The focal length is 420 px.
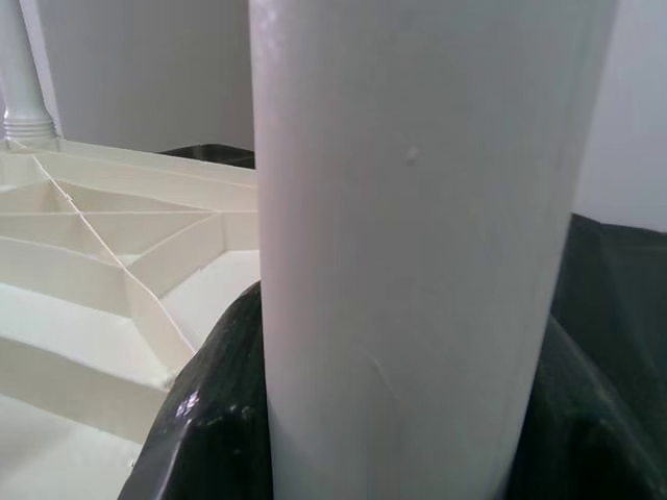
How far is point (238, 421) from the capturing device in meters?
0.05

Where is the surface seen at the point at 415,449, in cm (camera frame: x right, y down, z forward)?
(1.1, 2.7, 5.5)

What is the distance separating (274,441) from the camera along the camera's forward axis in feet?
0.20

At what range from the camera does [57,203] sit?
0.32 m

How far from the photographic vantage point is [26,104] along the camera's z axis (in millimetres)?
458

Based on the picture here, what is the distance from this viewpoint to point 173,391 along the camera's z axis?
6.4 cm

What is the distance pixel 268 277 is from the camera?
0.06 metres

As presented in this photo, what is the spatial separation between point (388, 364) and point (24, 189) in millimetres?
357

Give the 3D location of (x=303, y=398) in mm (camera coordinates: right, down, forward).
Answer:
(-4, 20, 56)

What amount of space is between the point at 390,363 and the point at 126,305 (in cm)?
19.4

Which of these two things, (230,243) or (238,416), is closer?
(238,416)

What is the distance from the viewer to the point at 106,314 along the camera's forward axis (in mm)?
207

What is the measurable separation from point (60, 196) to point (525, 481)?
0.36 metres

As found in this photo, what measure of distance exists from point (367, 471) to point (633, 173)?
485 mm

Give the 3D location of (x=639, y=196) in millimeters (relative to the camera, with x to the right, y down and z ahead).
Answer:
(310, -49, 428)

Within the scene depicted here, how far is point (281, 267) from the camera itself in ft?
0.18

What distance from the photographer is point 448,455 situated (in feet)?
0.18

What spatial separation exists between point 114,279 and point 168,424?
18.5 centimetres

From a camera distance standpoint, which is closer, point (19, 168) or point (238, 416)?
point (238, 416)

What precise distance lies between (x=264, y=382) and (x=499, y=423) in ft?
0.11

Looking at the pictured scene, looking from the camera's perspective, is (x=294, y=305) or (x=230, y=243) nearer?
(x=294, y=305)
